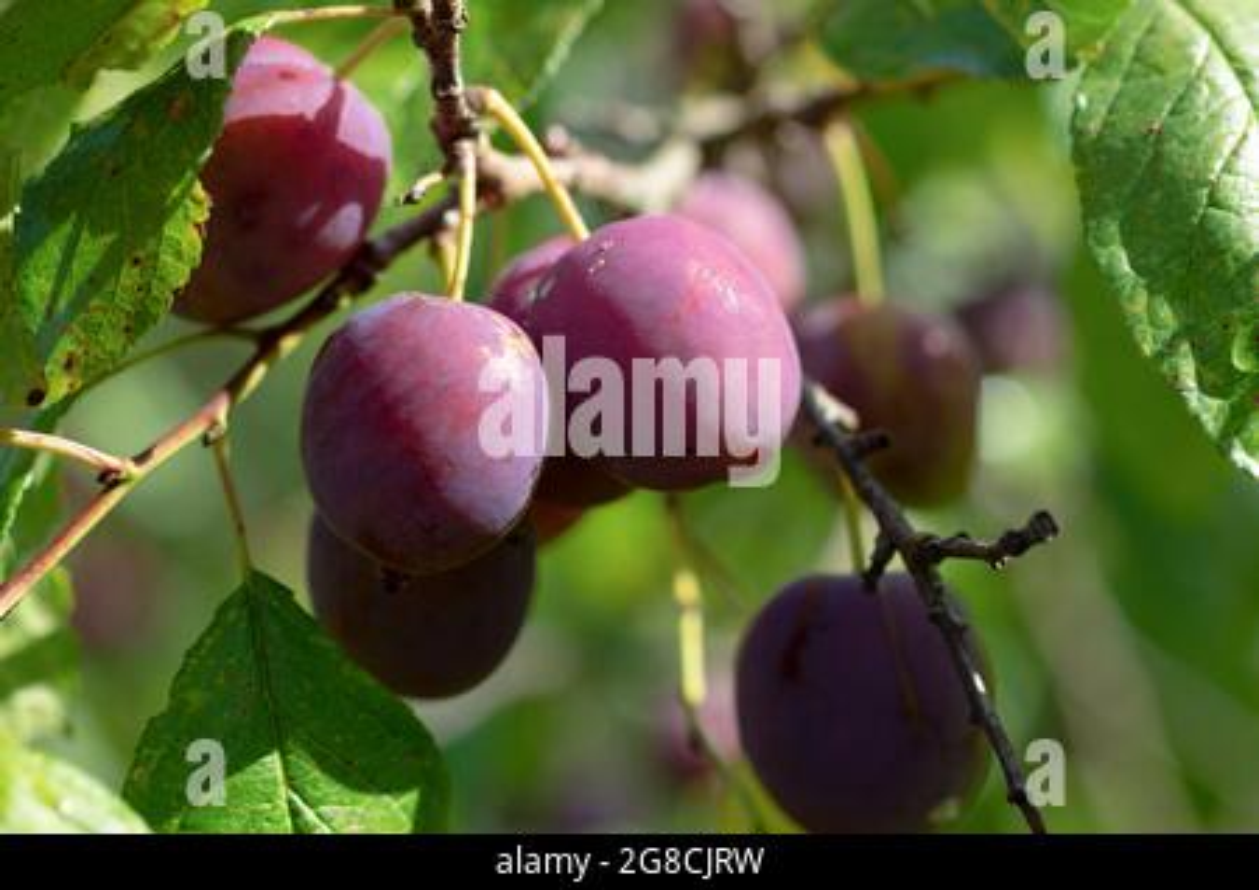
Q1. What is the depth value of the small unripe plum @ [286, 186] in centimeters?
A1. approx. 43.7 centimetres

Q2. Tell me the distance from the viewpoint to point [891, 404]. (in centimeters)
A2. approx. 55.9 centimetres

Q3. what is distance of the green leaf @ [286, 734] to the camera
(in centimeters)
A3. approx. 44.2 centimetres

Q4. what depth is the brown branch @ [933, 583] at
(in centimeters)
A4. approx. 42.1 centimetres

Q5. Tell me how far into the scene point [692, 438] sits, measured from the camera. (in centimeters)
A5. approx. 41.3 centimetres

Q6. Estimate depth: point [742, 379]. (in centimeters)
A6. approx. 41.4 centimetres

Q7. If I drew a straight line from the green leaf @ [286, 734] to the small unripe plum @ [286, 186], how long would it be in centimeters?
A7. approx. 7.8 centimetres

